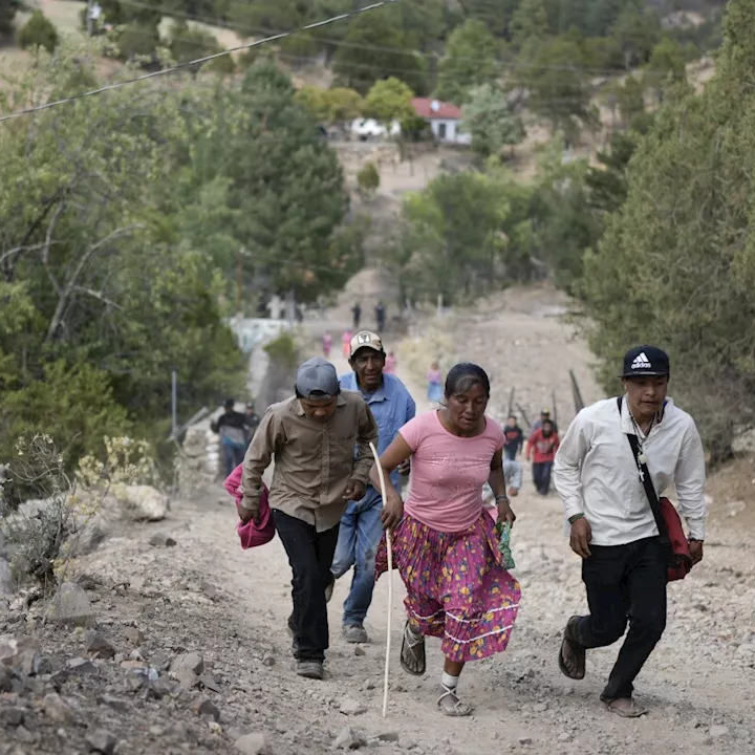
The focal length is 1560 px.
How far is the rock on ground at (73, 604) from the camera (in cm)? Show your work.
Edges: (46, 611), (94, 611)
Actual size ≈ 25.8 cm
Apparent size = 94 - 46 = 48 px
Distance = focal length · actual size / apparent size = 1560 · 25.8 / 48 = 838.5 cm
